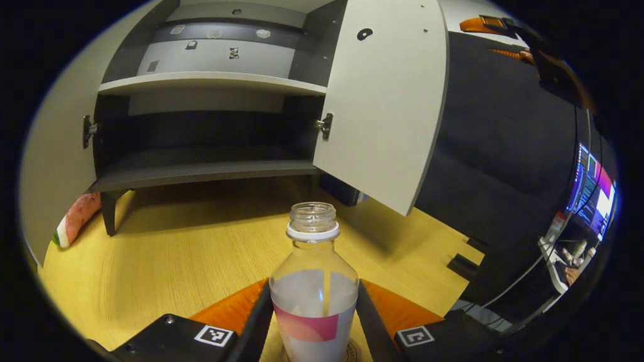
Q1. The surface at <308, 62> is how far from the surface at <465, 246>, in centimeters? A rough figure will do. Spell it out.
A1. Seventy-five centimetres.

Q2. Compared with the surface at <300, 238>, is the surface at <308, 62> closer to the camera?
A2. No.

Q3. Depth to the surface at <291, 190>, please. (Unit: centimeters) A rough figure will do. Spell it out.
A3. Fifty-eight centimetres.

